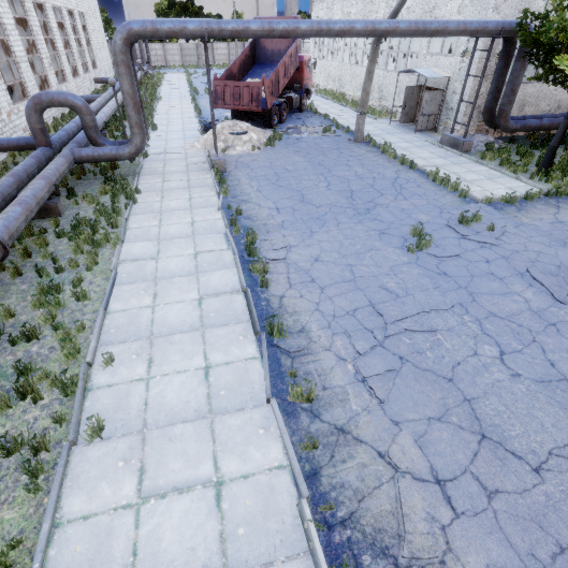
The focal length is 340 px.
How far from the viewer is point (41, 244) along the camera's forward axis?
939cm

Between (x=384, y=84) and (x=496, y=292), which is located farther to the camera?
(x=384, y=84)

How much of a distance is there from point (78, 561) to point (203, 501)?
1.45m

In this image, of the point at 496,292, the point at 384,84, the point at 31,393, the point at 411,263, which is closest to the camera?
the point at 31,393

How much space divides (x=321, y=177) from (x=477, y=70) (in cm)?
1085

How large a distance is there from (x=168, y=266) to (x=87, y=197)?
19.2 feet

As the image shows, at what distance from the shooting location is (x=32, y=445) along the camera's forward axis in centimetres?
478

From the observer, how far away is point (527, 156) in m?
15.7

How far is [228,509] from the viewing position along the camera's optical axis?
4437 millimetres

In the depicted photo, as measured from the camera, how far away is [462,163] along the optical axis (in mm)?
15773

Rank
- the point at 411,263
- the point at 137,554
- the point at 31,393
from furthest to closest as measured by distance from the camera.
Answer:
1. the point at 411,263
2. the point at 31,393
3. the point at 137,554

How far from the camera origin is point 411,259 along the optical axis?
9184 millimetres

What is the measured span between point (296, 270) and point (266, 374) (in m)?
3.43

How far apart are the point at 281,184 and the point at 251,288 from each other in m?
6.88

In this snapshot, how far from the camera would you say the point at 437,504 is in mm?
4540

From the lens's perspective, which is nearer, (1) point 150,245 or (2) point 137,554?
(2) point 137,554

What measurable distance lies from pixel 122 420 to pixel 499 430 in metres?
5.76

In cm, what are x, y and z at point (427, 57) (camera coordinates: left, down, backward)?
(-858, -1360, -2024)

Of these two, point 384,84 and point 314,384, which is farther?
point 384,84

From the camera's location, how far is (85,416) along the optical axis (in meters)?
5.42

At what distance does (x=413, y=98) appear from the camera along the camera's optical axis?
70.6ft

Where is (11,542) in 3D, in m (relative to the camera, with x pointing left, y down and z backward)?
(3.23, 3.05, -4.11)

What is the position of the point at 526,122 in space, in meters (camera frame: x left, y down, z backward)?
(-12.21, -8.16, -17.31)
